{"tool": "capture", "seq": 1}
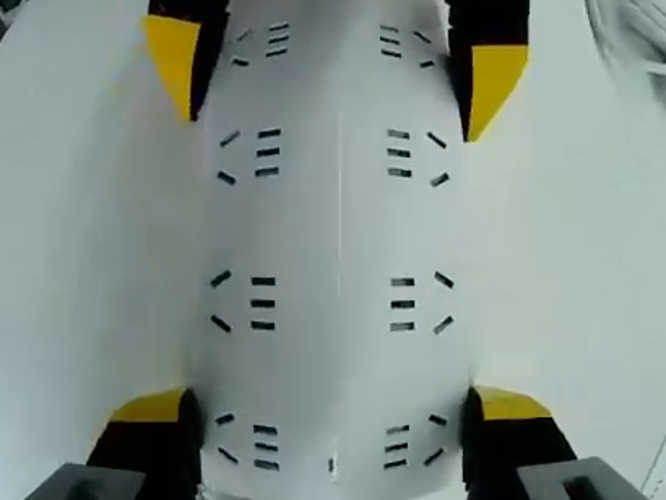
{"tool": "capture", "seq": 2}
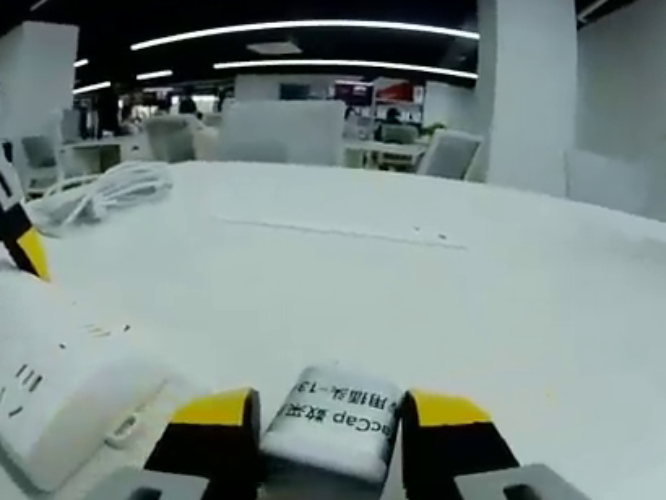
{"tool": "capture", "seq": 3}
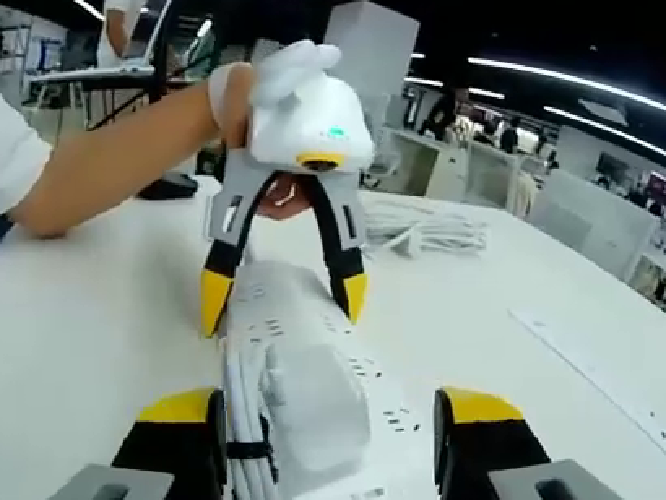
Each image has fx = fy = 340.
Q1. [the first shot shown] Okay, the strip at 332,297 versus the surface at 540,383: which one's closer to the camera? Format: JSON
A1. {"estimate": "strip at 332,297"}

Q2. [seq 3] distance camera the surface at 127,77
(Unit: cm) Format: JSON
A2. {"estimate_cm": 54.7}

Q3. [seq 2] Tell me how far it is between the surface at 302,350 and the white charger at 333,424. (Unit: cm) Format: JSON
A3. {"estimate_cm": 9.0}

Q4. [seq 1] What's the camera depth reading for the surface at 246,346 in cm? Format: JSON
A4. {"estimate_cm": 9.6}

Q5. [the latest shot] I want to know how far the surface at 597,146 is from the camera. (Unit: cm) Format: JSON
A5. {"estimate_cm": 376.8}

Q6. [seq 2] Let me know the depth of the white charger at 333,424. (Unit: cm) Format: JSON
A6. {"estimate_cm": 8.4}

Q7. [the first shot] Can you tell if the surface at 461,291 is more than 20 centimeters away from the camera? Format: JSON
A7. {"estimate": false}

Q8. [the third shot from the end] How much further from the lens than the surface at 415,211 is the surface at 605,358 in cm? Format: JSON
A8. {"estimate_cm": 2.1}

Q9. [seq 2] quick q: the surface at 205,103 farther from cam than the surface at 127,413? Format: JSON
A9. {"estimate": true}

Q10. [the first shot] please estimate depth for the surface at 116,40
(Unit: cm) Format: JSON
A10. {"estimate_cm": 14.0}

